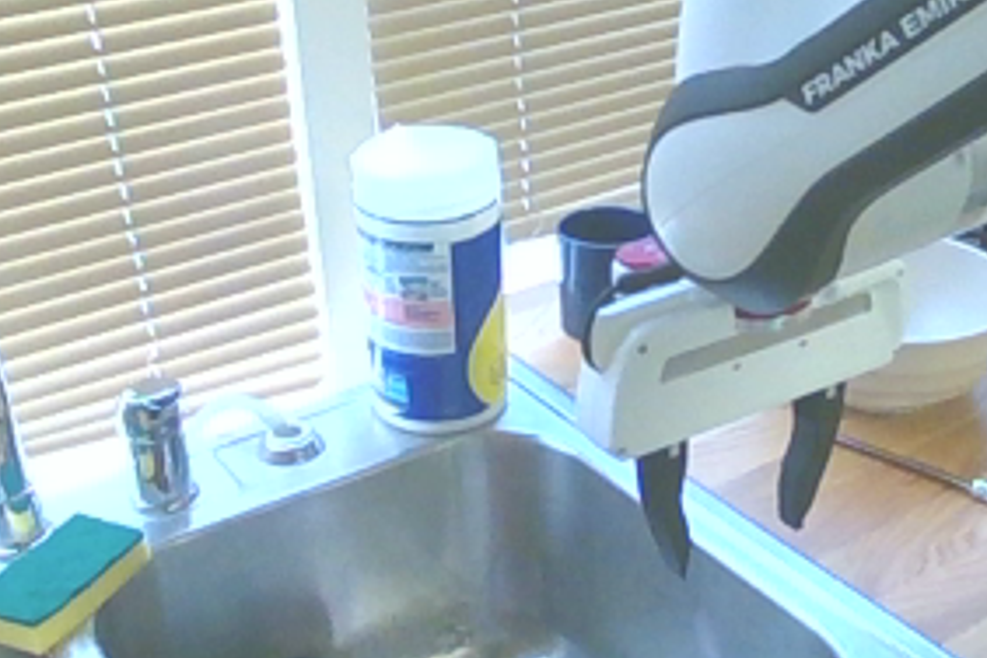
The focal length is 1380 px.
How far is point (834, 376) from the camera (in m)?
0.754
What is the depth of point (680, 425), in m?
0.707
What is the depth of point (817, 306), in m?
0.730
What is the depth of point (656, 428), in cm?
69.9
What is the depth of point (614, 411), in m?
0.682
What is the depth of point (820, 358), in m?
0.742
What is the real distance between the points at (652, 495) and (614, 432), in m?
0.082
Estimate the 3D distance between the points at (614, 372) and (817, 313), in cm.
13.0
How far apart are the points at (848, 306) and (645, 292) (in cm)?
13.0
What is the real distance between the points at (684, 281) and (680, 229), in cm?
14.5
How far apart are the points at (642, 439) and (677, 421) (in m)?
0.022
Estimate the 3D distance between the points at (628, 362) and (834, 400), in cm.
16.3
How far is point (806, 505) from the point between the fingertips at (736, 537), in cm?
4.5
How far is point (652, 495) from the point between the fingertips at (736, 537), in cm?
7.3
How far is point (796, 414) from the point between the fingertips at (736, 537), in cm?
7.9
